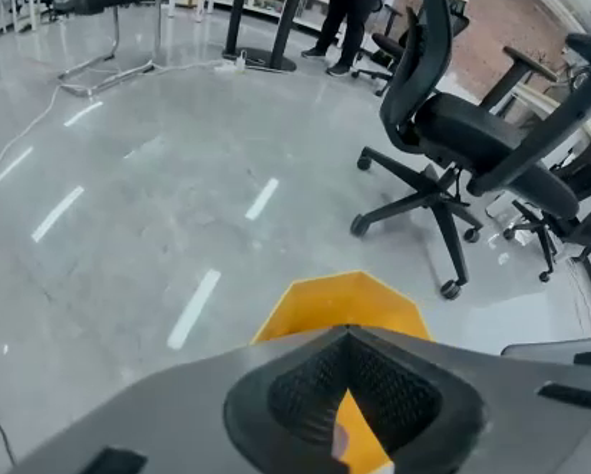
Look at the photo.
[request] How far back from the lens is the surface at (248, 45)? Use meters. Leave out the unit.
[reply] 1.573
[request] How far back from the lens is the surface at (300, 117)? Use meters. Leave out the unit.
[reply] 1.011
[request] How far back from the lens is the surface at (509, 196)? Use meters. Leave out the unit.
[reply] 0.884
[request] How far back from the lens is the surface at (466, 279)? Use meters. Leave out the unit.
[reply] 0.554
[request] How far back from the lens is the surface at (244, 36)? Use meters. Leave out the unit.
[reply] 1.789
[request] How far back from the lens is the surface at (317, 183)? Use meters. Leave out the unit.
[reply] 0.769
